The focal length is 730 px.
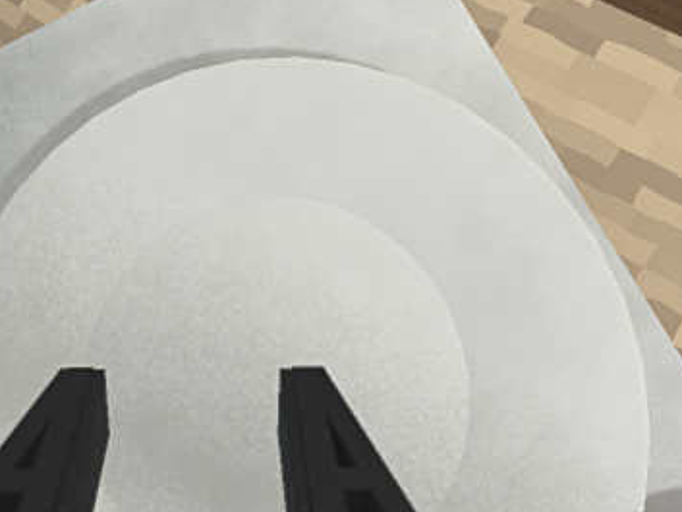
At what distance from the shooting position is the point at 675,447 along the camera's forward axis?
28.0 centimetres

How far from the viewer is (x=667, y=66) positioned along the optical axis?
0.303 meters

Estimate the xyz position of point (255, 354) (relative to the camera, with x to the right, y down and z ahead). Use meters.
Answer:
(-0.034, 0.038, 0.288)

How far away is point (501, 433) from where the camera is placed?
27.6cm

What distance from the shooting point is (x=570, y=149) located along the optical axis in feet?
0.983

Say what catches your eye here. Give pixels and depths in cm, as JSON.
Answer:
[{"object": "plate", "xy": [346, 277], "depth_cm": 29.1}]

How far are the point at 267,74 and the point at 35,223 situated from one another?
0.376 feet

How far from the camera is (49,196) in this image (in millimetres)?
291

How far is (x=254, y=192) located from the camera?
0.298 m

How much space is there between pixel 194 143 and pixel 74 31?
90mm

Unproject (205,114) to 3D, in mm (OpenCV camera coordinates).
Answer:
(-56, -58, 295)

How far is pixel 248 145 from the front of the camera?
0.296 meters

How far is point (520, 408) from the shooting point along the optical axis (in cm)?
27.5
